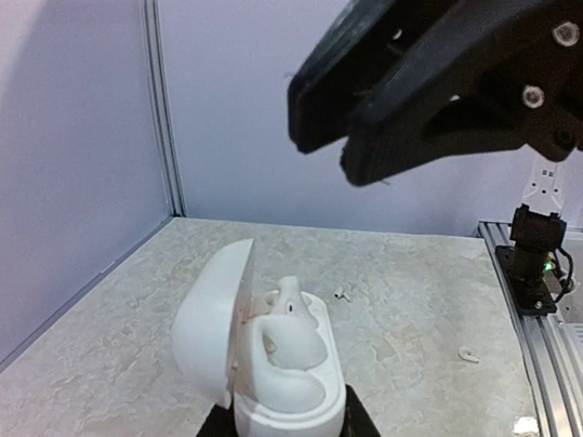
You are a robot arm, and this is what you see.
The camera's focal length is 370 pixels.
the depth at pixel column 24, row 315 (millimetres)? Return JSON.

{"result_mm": 491}

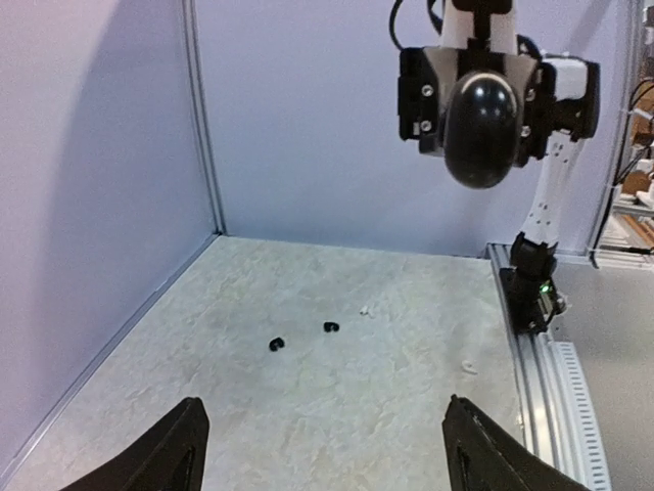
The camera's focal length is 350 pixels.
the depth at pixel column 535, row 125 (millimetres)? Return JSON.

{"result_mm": 185}

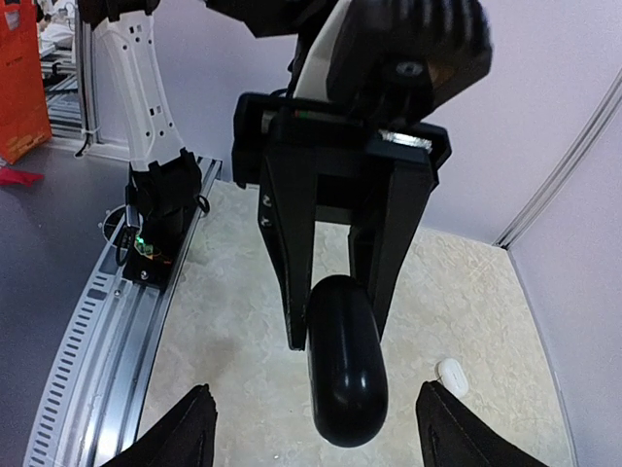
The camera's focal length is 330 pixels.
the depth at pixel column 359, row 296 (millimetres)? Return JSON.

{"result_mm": 119}

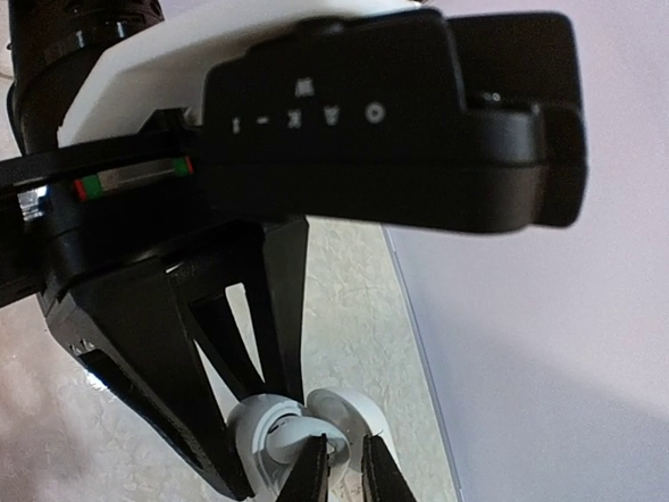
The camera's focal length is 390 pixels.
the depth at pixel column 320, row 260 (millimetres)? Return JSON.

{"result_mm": 537}

